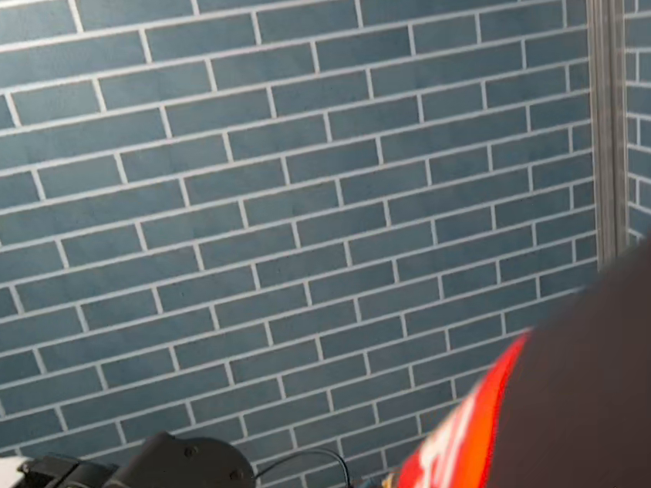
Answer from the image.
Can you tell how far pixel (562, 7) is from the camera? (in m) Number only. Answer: 0.646
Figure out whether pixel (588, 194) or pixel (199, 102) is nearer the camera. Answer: pixel (199, 102)
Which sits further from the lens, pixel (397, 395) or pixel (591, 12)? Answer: pixel (397, 395)
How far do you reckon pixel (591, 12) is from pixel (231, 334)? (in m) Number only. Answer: 0.630
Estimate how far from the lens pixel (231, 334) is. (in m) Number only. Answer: 0.724
